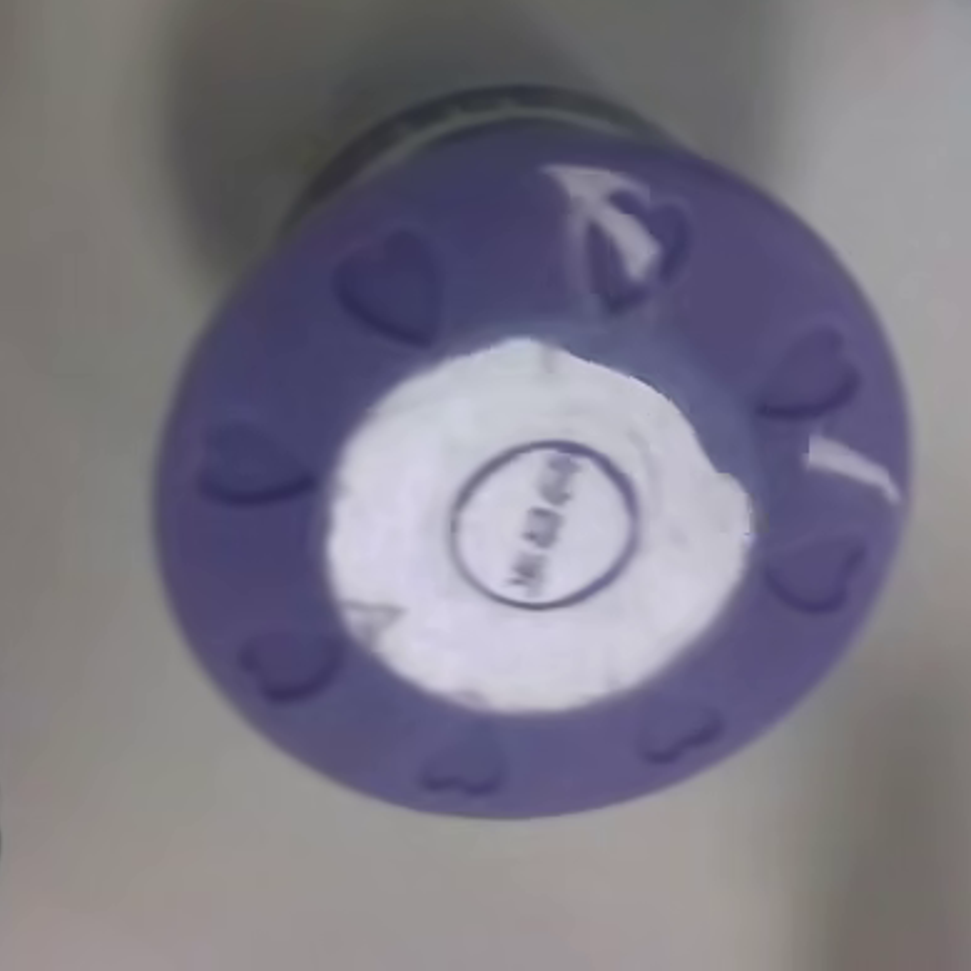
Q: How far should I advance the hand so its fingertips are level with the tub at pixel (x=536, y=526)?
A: 29 mm
